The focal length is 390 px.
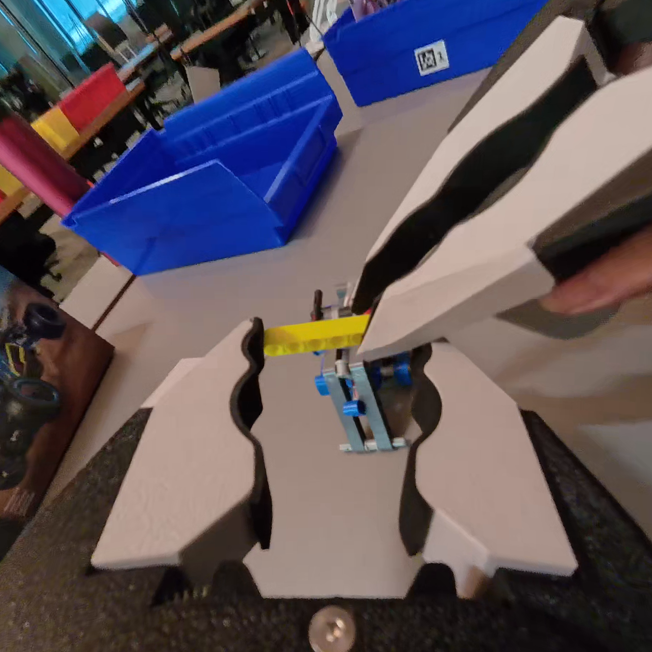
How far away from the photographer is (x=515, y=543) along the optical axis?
6.0 centimetres

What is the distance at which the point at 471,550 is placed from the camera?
60mm

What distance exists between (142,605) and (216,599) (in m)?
0.01

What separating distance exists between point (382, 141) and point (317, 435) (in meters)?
0.36

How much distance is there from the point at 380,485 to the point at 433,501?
0.14 m

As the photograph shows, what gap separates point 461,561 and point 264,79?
21.72 inches

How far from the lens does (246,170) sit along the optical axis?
1.953 feet

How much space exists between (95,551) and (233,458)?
2.7cm

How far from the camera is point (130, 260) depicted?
0.52 meters

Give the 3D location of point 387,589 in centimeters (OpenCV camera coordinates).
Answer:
(2.8, 12.1, 16.5)

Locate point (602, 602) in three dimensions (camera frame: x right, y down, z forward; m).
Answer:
(0.041, 0.041, 0.052)

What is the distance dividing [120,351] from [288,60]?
1.232ft

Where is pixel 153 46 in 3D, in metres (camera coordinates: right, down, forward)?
(-1.853, -2.957, 4.585)

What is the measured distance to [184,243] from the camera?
45.9 cm

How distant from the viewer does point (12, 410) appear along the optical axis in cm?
33.0

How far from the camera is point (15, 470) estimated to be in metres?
0.32

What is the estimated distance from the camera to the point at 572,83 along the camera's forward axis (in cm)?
10.3

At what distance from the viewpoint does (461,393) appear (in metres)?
0.10
